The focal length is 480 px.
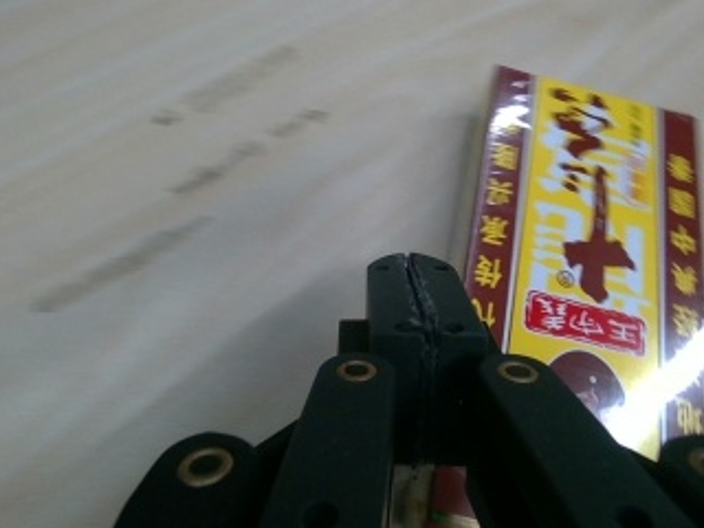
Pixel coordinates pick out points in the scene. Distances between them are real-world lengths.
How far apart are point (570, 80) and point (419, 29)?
56mm

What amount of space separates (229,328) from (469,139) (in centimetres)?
9.3

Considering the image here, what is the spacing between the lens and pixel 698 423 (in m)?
0.099

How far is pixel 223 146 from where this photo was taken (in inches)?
5.66

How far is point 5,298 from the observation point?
123 mm

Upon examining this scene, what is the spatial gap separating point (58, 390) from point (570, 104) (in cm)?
15.9

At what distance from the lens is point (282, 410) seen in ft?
0.386

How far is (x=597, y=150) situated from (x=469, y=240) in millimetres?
49

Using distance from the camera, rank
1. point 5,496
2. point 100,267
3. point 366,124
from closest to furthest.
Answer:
1. point 5,496
2. point 100,267
3. point 366,124

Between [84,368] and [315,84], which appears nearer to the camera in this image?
[84,368]

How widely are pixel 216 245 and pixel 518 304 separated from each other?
3.19 inches

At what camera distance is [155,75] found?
0.152 metres

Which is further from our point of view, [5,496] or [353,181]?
[353,181]

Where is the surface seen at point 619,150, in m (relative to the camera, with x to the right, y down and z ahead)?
(0.077, -0.033, 0.135)

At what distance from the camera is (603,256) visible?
12.1 cm

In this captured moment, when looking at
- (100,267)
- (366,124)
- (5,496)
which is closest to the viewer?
(5,496)

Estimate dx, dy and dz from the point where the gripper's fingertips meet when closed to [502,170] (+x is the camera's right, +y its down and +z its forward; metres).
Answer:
(0.028, -0.032, 0.018)

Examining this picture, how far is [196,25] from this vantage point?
160mm

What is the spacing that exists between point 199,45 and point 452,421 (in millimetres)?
143

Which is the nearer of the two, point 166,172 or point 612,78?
point 166,172

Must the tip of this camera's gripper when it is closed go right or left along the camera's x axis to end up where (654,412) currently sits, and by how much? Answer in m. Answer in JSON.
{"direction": "right", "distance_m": 0.052}

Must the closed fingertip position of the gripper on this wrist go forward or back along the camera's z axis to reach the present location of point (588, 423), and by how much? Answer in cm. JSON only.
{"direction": "back", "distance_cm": 5.4}

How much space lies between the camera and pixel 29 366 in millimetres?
117

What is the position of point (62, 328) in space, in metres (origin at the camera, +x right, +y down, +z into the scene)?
(-0.073, 0.016, 0.121)

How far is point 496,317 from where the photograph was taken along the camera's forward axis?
0.111m

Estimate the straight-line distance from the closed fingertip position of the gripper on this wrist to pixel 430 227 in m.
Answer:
0.033

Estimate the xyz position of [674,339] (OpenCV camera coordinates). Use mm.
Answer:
(79, 19, 114)
